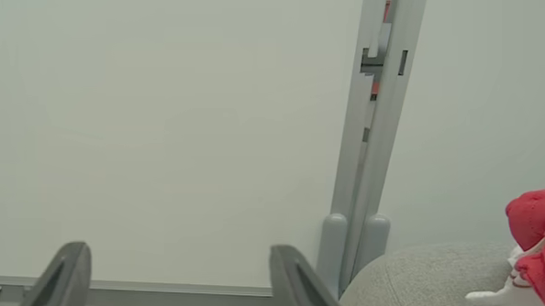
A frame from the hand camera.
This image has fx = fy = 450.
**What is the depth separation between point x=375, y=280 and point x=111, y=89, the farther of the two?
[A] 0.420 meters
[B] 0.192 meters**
[B]

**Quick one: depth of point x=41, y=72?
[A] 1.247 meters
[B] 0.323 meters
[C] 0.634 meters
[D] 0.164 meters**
[C]

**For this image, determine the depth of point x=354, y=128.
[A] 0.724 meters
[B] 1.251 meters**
[A]

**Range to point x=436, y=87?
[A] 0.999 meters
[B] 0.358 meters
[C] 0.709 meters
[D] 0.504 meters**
[C]

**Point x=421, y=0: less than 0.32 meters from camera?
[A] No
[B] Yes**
[A]

